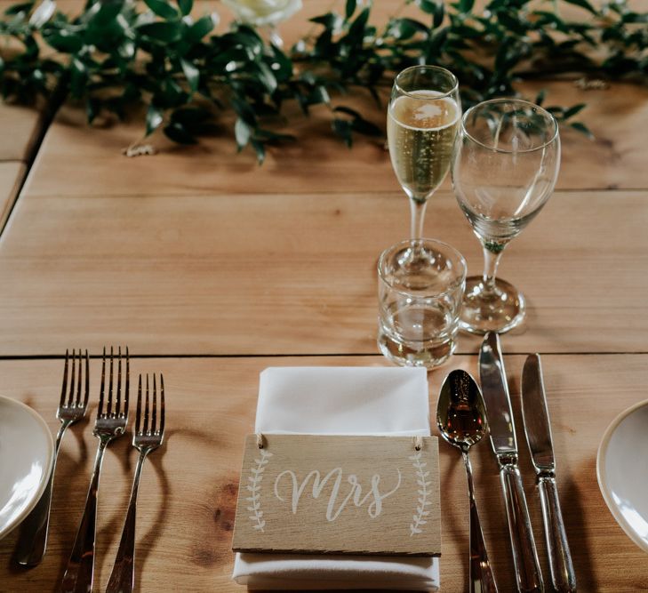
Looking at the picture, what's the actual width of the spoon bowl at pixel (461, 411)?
About 1.3 in.
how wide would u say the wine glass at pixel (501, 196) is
About 2.6 in.
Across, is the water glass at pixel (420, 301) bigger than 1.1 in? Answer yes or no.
Yes.
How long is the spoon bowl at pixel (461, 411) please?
About 2.2 in.
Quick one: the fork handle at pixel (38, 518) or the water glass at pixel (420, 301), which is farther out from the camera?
The water glass.
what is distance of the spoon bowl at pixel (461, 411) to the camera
About 28.7 in.
